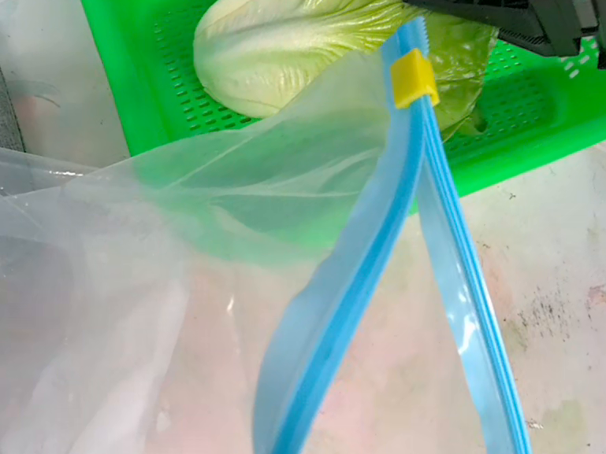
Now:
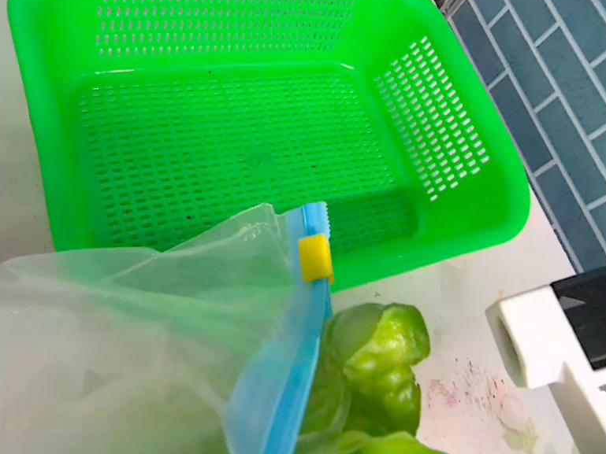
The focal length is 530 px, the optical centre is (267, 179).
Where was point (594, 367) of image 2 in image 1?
moved
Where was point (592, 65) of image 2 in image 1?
out of view
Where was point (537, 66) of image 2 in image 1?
out of view
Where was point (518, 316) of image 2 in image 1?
moved
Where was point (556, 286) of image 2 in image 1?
moved
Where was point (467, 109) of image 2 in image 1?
out of view
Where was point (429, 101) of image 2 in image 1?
out of view
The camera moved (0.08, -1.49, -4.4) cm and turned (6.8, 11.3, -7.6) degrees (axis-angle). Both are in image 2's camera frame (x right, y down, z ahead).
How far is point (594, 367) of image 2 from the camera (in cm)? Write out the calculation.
In image 1: it moved, so can't triangulate
Estimated depth: about 17.1 cm
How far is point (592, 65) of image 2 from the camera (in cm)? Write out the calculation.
In image 1: out of view, so can't triangulate
Estimated depth: about 58.9 cm
